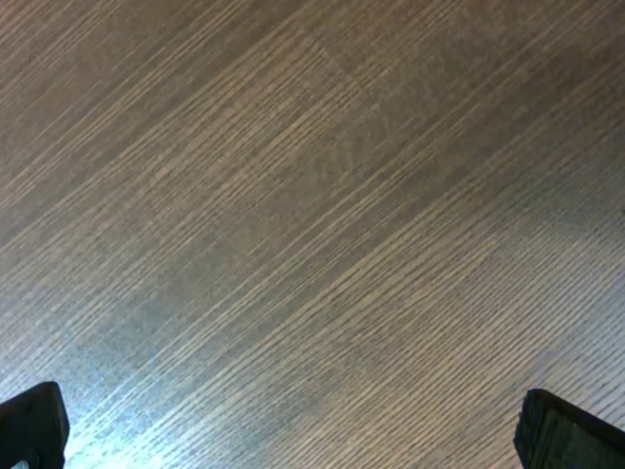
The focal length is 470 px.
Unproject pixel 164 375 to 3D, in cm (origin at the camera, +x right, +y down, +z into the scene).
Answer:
(-7.6, 7.2, 23.4)

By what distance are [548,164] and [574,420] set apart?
0.561 feet

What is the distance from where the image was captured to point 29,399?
8.1 cm

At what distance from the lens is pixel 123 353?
0.237 metres

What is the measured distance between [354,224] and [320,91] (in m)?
0.070

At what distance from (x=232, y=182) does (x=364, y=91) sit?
8.1cm

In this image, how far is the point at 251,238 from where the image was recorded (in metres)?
0.234

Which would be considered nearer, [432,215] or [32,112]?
[432,215]

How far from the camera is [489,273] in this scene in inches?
8.71

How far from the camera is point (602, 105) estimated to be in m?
0.221

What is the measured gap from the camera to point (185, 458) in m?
0.231

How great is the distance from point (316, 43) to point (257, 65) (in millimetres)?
32

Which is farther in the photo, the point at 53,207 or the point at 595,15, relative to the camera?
the point at 53,207

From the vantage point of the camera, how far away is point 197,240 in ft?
0.776

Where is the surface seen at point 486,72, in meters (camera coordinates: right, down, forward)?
(0.084, -0.079, 0.227)

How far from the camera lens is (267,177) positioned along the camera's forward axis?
23.5 centimetres

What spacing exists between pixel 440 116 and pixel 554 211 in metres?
0.069

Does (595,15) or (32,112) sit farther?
(32,112)

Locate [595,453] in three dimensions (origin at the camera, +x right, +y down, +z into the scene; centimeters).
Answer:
(4.4, 3.4, 7.2)

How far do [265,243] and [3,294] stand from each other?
0.148 metres

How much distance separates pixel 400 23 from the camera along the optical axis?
0.764 ft
